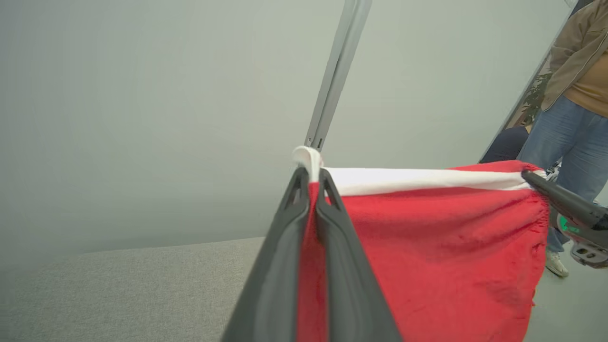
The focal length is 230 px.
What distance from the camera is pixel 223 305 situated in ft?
1.077

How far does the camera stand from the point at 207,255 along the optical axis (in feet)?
1.308

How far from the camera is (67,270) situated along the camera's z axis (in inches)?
12.10

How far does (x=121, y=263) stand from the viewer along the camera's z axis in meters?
0.342

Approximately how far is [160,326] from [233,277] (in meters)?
0.117

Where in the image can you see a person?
(577, 109)

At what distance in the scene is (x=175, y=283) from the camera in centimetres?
33.7

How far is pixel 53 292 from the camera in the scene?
0.908ft

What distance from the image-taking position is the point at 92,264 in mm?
327

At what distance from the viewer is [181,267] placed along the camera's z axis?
365 mm

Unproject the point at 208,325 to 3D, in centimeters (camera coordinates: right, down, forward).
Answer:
(-12.2, 21.3, 29.7)

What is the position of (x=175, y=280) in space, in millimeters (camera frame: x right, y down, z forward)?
(-189, 176, 341)
